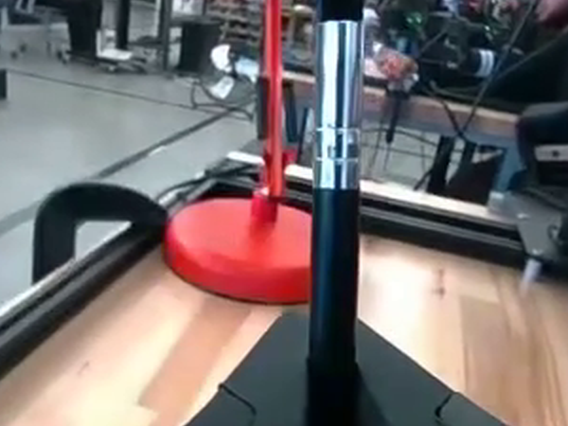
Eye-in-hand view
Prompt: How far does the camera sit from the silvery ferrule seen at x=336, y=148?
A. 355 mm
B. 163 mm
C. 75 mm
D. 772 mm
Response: C. 75 mm

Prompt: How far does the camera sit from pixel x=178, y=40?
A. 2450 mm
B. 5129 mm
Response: B. 5129 mm

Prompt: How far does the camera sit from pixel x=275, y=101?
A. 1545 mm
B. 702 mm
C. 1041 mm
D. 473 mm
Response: D. 473 mm

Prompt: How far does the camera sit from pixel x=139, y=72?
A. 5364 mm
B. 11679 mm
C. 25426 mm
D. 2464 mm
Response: A. 5364 mm

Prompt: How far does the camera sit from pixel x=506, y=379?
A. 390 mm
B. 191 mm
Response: A. 390 mm

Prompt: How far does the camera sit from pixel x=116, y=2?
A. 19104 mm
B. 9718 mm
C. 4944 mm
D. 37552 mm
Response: C. 4944 mm

